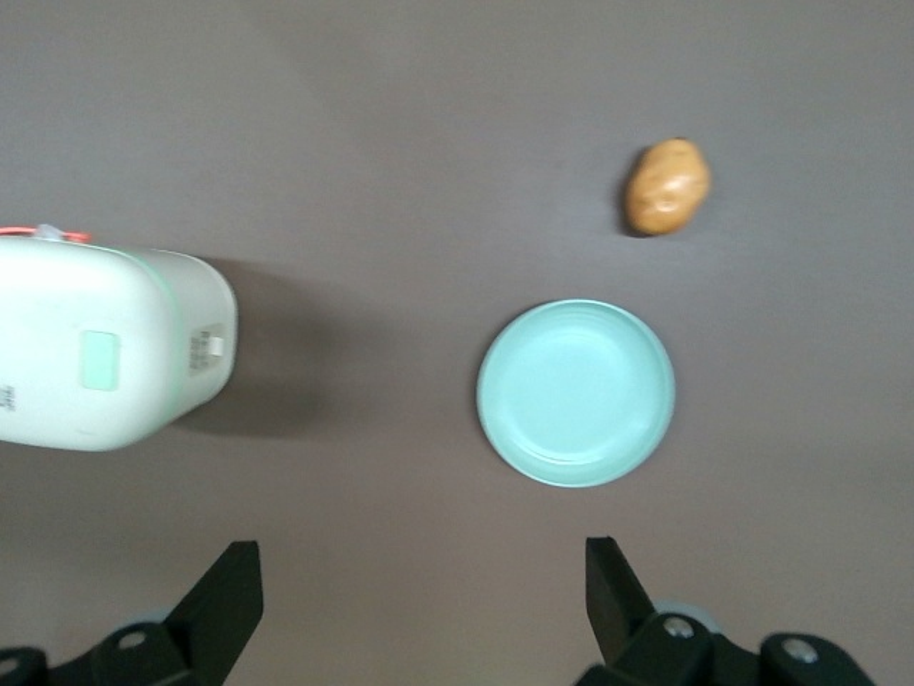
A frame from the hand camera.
Operator: Q: how far are the fingertips from the plate near column 576, row 389 (inches)? Round it.
Robot: 17
